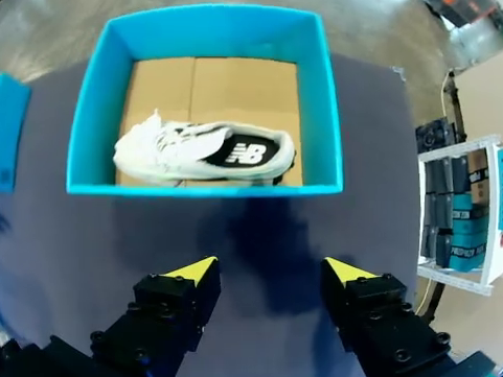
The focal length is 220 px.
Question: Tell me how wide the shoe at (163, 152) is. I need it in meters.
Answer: 0.074 meters

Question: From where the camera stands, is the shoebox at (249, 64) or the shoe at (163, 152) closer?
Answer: Going with the shoe.

